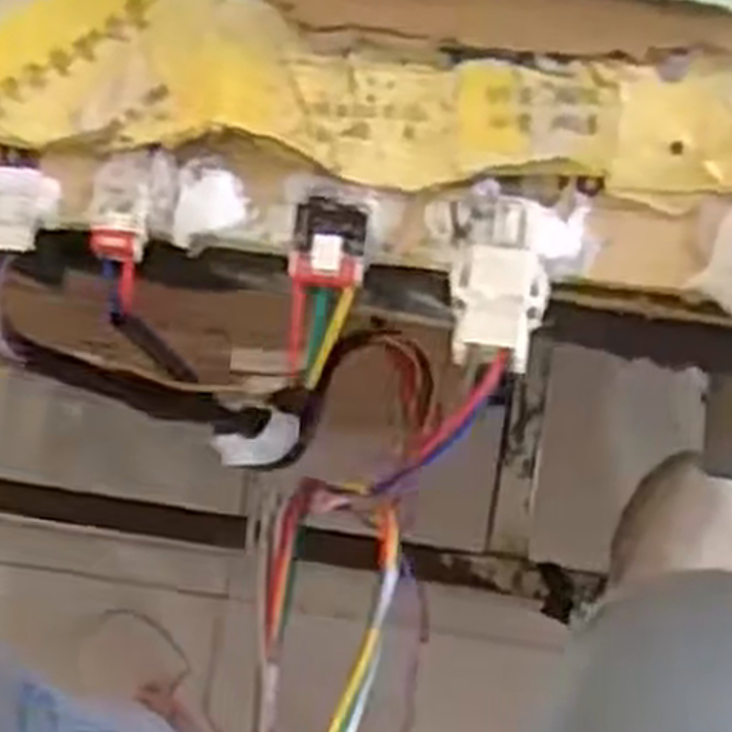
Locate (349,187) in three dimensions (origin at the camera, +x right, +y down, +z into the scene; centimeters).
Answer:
(-0.5, -5.1, 35.1)

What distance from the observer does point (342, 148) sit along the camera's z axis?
35.7 centimetres

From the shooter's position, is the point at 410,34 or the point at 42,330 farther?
the point at 42,330

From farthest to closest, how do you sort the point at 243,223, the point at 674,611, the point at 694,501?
the point at 694,501 > the point at 674,611 > the point at 243,223

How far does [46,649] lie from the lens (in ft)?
3.531

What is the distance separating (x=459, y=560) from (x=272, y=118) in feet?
1.844

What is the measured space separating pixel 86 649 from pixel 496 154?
0.845 meters

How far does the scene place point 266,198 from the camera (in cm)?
35.9

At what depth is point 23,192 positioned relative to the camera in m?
0.359

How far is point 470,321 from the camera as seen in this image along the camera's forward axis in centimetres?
32.7

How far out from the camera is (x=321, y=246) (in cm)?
34.4

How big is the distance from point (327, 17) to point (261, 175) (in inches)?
2.08

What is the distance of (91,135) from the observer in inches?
14.31

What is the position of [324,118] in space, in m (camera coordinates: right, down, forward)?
(-0.012, -0.073, 0.361)

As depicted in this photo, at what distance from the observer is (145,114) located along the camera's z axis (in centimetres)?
36.5

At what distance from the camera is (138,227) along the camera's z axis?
1.145 feet

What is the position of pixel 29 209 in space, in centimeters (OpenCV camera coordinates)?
(-9.9, -4.6, 35.7)

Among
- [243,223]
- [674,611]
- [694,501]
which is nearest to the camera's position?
[243,223]

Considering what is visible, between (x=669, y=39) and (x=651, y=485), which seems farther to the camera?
(x=651, y=485)

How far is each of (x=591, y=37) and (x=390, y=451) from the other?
259 millimetres

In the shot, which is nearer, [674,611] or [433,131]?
[433,131]
